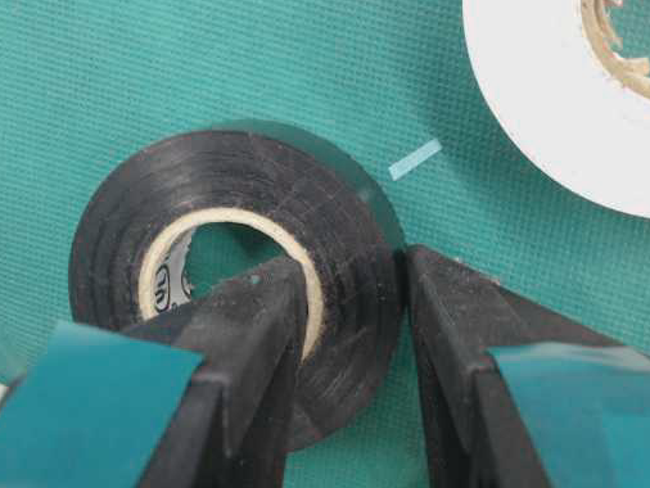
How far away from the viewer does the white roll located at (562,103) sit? around 141 mm
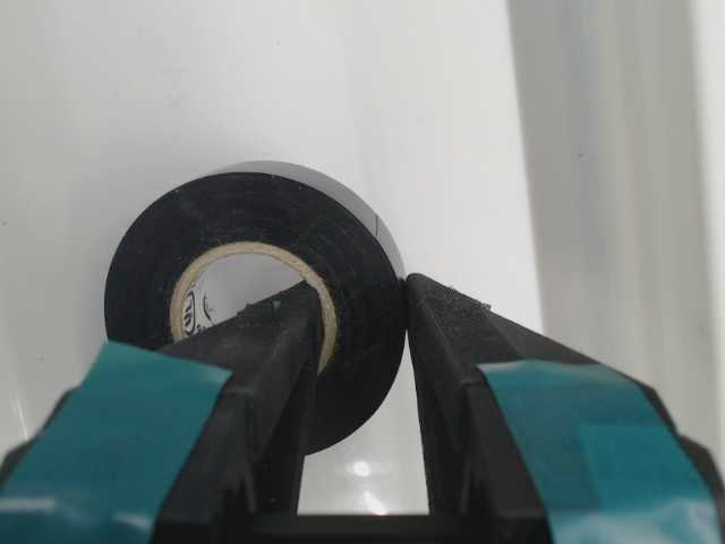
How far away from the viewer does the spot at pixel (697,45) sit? around 135 mm
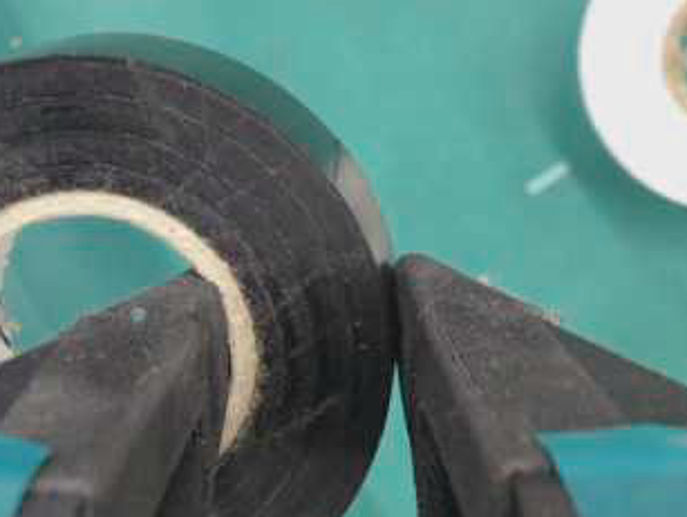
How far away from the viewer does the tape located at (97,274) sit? around 432 mm
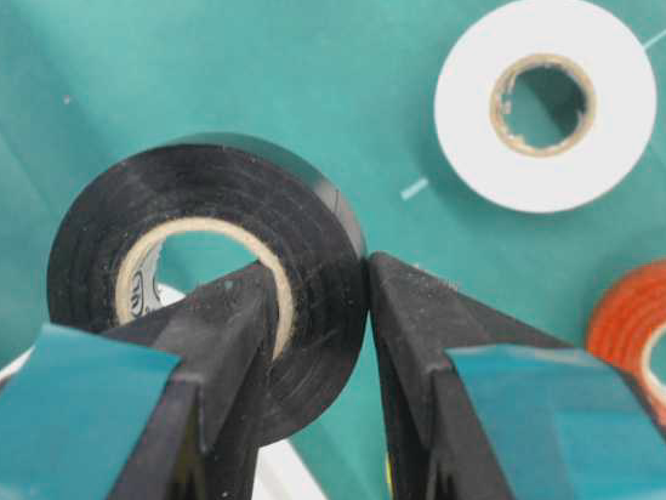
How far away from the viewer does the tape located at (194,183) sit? around 151 mm
